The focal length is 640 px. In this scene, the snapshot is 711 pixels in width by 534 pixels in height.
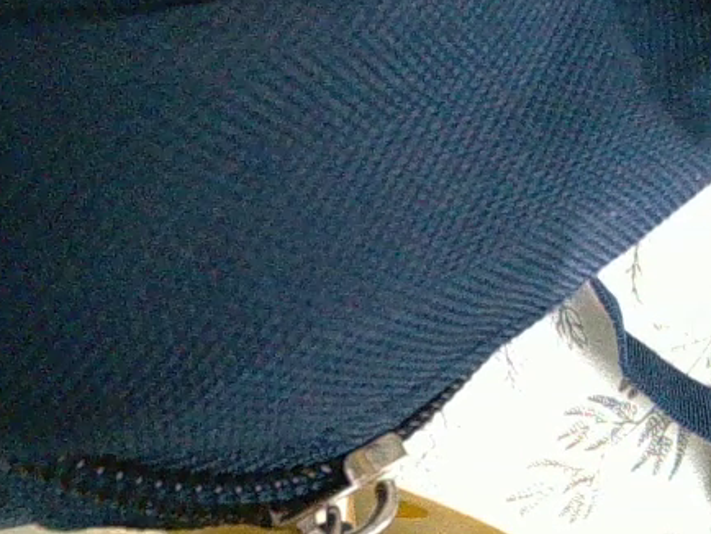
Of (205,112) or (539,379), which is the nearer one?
(205,112)

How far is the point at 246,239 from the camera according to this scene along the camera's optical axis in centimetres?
6.4

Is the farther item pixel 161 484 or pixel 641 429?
pixel 641 429

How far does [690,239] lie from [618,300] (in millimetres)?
43

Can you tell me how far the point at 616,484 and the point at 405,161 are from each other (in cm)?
13.6

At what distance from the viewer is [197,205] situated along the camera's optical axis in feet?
0.206

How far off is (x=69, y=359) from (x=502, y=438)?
0.408 ft

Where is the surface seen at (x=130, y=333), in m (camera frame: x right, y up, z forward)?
(-0.021, -0.006, 0.059)

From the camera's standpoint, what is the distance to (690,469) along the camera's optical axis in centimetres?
18.4

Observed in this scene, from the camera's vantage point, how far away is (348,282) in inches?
2.70

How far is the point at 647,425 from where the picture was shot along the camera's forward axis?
0.181 metres

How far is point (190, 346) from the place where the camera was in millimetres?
61

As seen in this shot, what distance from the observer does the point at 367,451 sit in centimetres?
7.8

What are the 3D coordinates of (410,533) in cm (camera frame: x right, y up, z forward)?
(0.6, -3.1, 7.4)

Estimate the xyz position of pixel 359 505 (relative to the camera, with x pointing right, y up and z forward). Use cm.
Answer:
(0.0, -3.1, 8.2)

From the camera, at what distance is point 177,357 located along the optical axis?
61 millimetres

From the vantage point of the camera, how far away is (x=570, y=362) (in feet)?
0.572

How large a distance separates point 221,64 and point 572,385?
0.457ft

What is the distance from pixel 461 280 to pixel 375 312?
0.040 ft

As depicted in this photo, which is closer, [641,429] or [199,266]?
[199,266]
